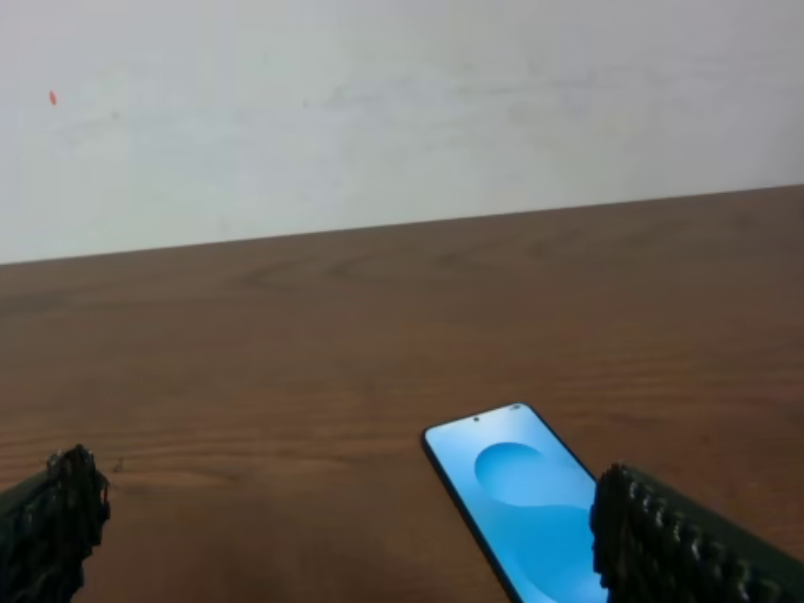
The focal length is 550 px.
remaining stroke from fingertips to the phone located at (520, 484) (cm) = 14.9
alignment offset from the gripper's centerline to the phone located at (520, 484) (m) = right: 0.094, down: 0.145
